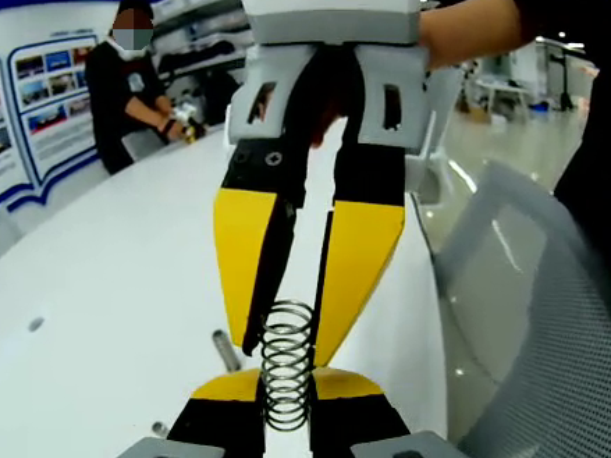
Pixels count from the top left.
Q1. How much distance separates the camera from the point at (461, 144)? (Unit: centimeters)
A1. 300.0 cm

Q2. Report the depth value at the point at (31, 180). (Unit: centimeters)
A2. 142.7 cm

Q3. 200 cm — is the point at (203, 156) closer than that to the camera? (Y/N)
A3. Y

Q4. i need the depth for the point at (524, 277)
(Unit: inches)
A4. 9.5 in

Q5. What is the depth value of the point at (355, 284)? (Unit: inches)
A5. 3.0 in

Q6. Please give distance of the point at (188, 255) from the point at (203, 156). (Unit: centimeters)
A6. 71.5 cm

